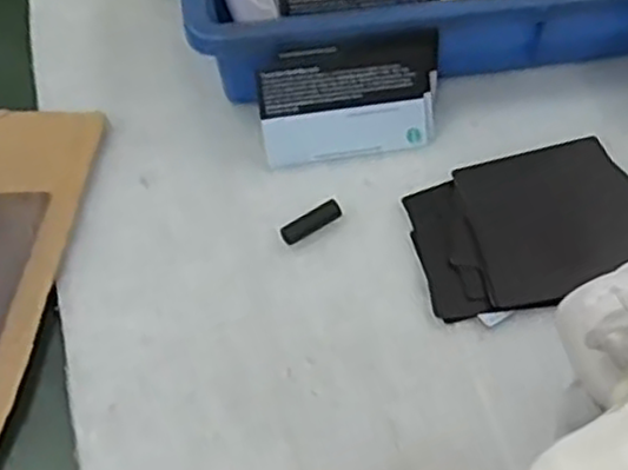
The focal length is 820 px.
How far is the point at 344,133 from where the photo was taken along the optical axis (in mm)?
431

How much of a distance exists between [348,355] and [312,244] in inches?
2.39

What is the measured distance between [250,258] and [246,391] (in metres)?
0.067

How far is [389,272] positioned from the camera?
1.288 feet

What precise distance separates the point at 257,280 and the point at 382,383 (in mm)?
77

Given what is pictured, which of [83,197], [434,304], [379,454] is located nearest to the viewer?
[379,454]

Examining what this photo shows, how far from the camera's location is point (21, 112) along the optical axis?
0.455 meters

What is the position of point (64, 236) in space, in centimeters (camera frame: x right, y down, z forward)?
(-11.7, 0.0, 40.7)

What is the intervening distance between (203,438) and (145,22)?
254 millimetres

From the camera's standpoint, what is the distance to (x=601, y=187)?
41.0cm

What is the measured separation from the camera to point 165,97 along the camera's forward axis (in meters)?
0.456

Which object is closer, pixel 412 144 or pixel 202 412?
pixel 202 412

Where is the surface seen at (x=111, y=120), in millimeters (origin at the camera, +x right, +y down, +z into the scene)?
(-106, -61, 448)

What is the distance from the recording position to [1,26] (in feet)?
1.637

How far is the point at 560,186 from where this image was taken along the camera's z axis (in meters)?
0.410

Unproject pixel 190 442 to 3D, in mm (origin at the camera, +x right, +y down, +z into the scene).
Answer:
(-49, 84, 353)

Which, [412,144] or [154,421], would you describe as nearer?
[154,421]

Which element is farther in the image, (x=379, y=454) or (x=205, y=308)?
(x=205, y=308)

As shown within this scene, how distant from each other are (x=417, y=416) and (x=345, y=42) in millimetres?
184

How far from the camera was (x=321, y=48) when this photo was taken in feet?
1.341

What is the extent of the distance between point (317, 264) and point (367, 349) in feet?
0.165

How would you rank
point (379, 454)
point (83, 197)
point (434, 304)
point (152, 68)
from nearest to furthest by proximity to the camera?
point (379, 454) → point (434, 304) → point (83, 197) → point (152, 68)

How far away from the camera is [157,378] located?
36.8 centimetres
